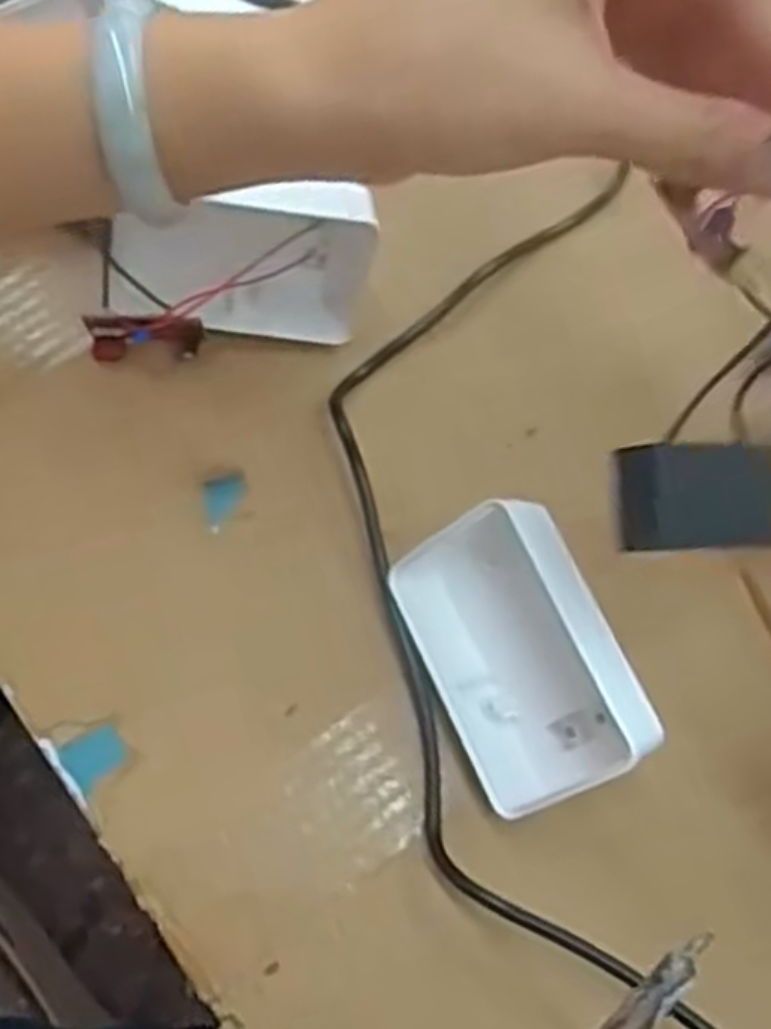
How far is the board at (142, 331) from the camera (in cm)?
40.9
